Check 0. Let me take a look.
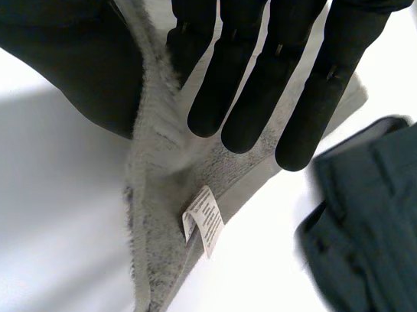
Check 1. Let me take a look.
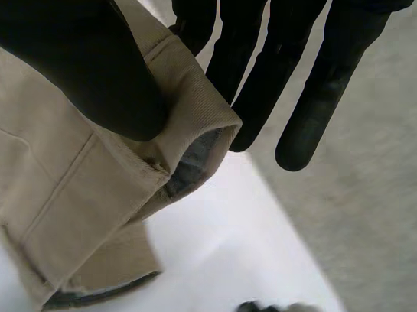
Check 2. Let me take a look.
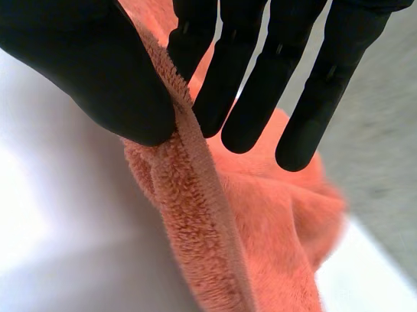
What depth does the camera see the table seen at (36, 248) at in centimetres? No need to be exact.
approx. 20 centimeters

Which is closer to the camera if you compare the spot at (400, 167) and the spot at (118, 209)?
the spot at (118, 209)

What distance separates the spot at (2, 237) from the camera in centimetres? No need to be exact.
approx. 20 centimeters

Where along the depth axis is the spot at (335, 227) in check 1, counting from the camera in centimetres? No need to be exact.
approx. 64 centimeters

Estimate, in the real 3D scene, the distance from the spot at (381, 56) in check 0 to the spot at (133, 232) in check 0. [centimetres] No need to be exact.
approx. 44 centimeters

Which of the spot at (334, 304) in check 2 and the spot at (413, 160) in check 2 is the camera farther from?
the spot at (413, 160) in check 2

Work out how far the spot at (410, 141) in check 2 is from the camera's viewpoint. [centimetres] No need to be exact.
approx. 58 centimeters

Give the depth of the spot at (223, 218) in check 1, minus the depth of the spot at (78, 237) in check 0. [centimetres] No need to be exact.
34 centimeters

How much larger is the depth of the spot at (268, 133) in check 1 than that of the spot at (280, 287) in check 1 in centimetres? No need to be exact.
approx. 17 centimeters

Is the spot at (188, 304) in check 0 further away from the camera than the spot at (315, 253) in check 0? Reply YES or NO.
NO

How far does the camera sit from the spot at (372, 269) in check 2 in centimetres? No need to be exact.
approx. 50 centimeters

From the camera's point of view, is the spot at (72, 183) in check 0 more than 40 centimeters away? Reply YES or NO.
NO

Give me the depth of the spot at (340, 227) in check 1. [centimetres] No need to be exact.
approx. 64 centimeters

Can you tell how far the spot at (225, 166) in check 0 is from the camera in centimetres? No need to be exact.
approx. 24 centimeters

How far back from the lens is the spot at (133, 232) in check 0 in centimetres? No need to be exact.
approx. 19 centimeters

